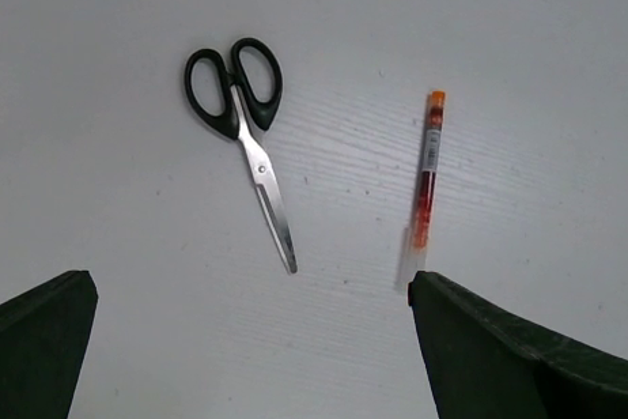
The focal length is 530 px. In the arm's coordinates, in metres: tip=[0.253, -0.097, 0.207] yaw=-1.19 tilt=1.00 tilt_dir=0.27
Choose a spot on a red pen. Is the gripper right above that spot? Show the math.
Red pen: pixel (422, 215)
Where the gripper would land: (214, 279)
Error right in the image ≈ 0.142 m
Error up in the image ≈ 0.042 m
Image right, in the arm's axes = (cos(yaw), sin(yaw)) = (cos(-1.19), sin(-1.19)) = (0.372, -0.928)
Image up, in the arm's axes = (-sin(yaw), cos(yaw)) = (0.928, 0.372)
Move = error right × image right + error up × image up = 0.142 × (0.372, -0.928) + 0.042 × (0.928, 0.372) = (0.092, -0.116) m
Target = tip + move = (0.253, -0.097) + (0.092, -0.116) = (0.345, -0.213) m
Length of the move = √(0.092² + (-0.116)²) = 0.148 m
Lined up (within 0.02 m)? 0.148 ≥ 0.02, so no
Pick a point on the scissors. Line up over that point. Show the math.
Scissors: pixel (231, 124)
Where the gripper would land: (214, 279)
Error right in the image ≈ 0.010 m
Error up in the image ≈ 0.100 m
Image right, in the arm's axes = (cos(yaw), sin(yaw)) = (cos(-1.19), sin(-1.19)) = (0.372, -0.928)
Image up, in the arm's axes = (-sin(yaw), cos(yaw)) = (0.928, 0.372)
Move = error right × image right + error up × image up = 0.010 × (0.372, -0.928) + 0.100 × (0.928, 0.372) = (0.097, 0.028) m
Target = tip + move = (0.253, -0.097) + (0.097, 0.028) = (0.350, -0.069) m
Length of the move = √(0.097² + 0.028²) = 0.101 m
Lined up already (within 0.02 m)? 0.101 ≥ 0.02, so no
